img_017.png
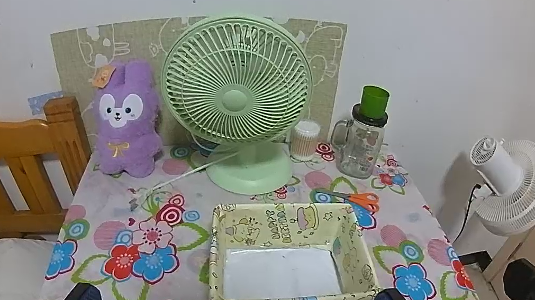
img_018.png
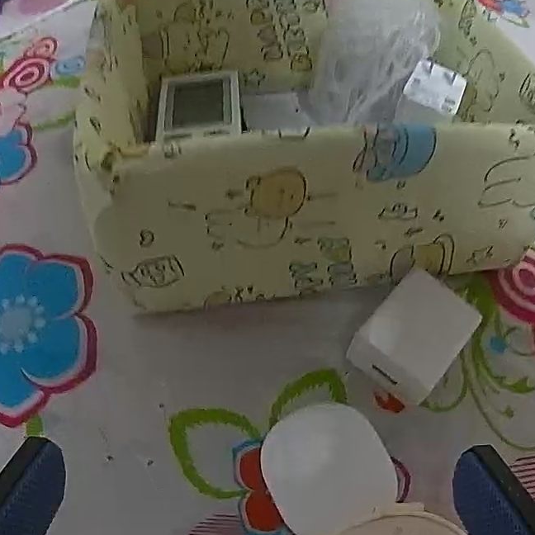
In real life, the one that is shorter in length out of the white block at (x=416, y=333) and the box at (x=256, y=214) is the white block.
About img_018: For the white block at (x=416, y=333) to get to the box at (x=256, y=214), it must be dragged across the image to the left.
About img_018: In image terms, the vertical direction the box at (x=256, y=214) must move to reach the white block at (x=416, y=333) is down.
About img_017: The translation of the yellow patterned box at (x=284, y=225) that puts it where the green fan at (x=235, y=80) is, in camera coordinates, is 72 mm left, 196 mm up and 51 mm back.
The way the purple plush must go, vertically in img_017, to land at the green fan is up.
